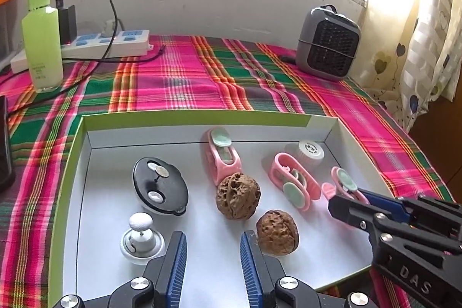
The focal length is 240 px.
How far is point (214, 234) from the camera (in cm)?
15.3
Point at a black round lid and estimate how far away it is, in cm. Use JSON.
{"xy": [159, 190], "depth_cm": 14.7}
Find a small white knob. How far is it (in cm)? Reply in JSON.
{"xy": [141, 240], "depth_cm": 12.1}
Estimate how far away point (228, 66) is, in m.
0.338
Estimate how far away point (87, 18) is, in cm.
38.9
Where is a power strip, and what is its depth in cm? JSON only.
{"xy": [106, 42], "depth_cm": 29.8}
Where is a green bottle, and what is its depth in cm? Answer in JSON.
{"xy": [41, 40], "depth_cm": 18.8}
